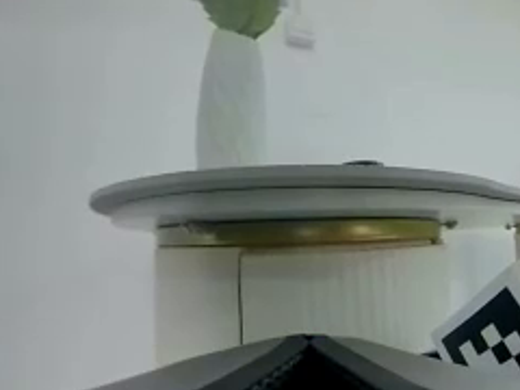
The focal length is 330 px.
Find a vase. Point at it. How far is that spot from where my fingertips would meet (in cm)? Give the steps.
Where the fingertips would meet: pixel (331, 320), depth ≈ 11.0 cm
Vase: pixel (232, 76), depth ≈ 32.8 cm
Ahead = object depth − fingertip depth = 32.8 − 11.0 = 21.8 cm
Right of the fingertips ≈ -8.8 cm
Down from the fingertips ≈ -15.1 cm
Distance = √(ahead² + right² + down²) = √(21.8² + (-8.8)² + (-15.1)²) = 27.9 cm
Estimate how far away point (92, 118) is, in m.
0.741
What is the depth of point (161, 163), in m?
0.781
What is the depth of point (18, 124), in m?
0.669
